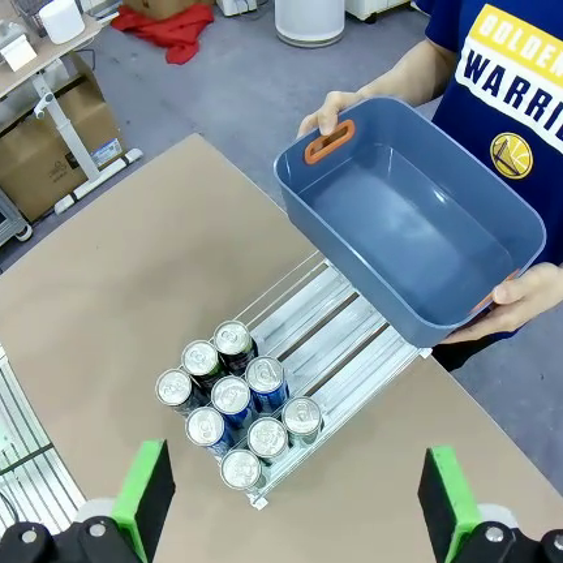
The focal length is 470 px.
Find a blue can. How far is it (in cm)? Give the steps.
Pixel: (206, 430)
Edges: (197, 444), (222, 419)
Span in pixels = √((222 - 197)² + (444 - 419)²) = 35 px
True span ≈ 4.7 cm
Distance from the camera = focal length × true span / span in pixels = 470 × 4.7 / 35 = 63.1 cm
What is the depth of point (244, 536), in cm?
67.0
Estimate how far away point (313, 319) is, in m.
0.789
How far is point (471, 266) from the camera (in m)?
0.547
